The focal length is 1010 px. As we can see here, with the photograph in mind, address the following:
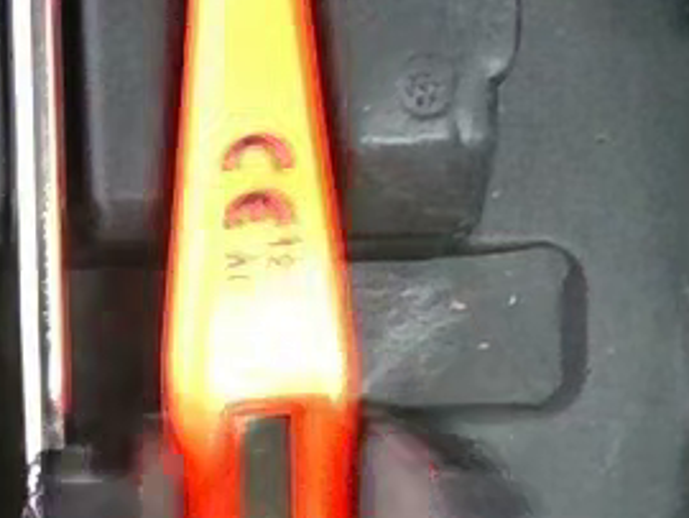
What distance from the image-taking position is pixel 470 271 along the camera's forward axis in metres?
0.12

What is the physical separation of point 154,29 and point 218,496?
0.153 feet

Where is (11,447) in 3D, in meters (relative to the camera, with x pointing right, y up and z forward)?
(-0.033, -0.019, 0.098)

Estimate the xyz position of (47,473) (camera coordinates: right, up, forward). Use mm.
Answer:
(-30, -22, 99)

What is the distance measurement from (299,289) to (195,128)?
0.02 metres

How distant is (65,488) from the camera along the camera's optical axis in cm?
9.7

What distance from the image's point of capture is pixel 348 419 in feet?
0.36

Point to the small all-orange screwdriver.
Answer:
(248, 468)

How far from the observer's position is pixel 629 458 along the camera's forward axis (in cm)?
12.2

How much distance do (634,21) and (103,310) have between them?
0.07 meters

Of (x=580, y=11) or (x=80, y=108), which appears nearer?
(x=80, y=108)

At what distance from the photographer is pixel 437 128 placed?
99 mm

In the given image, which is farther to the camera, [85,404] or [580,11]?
[580,11]

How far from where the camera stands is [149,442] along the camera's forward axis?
0.10 meters

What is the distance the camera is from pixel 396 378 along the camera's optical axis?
0.11 metres

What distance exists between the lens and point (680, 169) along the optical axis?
4.90 inches

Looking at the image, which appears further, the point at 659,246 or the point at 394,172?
the point at 659,246

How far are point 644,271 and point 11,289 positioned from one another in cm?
7.1
